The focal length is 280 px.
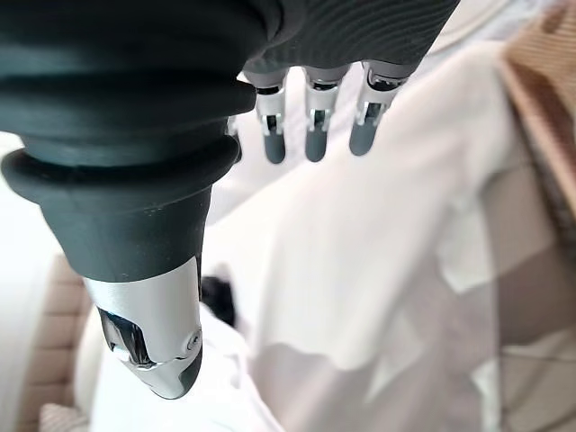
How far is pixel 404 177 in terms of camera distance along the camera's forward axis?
1.151 feet

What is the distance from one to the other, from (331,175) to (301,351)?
217 millimetres

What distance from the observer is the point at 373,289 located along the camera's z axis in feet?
1.037

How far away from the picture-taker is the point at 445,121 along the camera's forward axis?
0.377m

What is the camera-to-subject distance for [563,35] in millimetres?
352

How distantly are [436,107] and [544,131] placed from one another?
0.430ft

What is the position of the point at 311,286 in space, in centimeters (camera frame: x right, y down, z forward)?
(4.1, 6.7, 33.0)

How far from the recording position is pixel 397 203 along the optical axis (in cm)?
34.2

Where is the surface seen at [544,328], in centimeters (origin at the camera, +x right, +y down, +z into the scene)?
(29.0, 10.8, 30.7)

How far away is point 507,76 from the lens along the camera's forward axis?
0.383 m

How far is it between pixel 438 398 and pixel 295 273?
195 mm

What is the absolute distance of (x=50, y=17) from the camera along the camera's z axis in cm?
3.5

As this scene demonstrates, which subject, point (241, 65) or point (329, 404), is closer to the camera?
point (241, 65)

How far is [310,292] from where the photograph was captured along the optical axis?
32.9 cm

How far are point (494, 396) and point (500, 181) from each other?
25.7 cm

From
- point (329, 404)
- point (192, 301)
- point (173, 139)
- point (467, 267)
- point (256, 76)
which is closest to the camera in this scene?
point (173, 139)

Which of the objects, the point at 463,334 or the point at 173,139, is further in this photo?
the point at 463,334

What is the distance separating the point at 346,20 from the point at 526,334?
15.32 inches

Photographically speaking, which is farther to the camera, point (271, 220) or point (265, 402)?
point (271, 220)

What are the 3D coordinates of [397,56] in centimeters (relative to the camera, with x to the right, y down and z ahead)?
(4.1, -5.9, 9.8)

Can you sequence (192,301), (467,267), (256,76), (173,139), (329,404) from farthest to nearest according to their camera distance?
(467,267)
(329,404)
(256,76)
(192,301)
(173,139)

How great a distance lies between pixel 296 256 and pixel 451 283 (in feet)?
0.637

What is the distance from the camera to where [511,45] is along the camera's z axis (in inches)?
14.79
